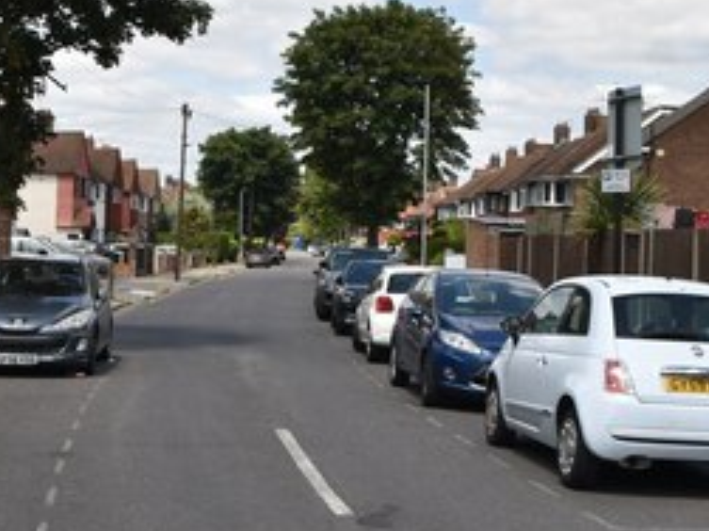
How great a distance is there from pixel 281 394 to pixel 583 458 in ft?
24.6

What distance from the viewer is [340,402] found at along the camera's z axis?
58.3 ft

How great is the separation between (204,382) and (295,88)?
50.0m

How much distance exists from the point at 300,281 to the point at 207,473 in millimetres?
60981

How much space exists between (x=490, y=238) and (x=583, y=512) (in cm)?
3475

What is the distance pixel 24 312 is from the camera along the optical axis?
1975 centimetres

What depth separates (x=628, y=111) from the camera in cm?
1752

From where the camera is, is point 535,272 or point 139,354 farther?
point 535,272

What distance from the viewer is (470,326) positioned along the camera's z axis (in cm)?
1710

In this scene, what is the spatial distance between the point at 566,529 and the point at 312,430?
5.16m

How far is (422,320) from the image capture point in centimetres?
1830

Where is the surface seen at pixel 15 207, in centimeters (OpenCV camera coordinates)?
(-614, -105, 2744)

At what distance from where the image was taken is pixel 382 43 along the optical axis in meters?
67.6

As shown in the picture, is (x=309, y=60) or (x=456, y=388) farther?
(x=309, y=60)

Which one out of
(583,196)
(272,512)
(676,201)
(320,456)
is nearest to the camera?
(272,512)

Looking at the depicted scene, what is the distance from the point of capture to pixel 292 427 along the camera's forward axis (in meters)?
15.0

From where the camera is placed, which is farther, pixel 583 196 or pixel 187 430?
pixel 583 196

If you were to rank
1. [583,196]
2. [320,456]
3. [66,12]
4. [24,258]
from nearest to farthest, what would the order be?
1. [320,456]
2. [24,258]
3. [66,12]
4. [583,196]

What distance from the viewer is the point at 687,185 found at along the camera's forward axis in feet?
196

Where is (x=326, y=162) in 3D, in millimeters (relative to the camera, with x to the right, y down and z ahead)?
(-1284, -4644, 69072)

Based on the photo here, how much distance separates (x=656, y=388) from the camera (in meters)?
11.2

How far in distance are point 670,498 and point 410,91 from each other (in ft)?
185

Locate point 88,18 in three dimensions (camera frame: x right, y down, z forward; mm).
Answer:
(-4612, -4299, 26330)
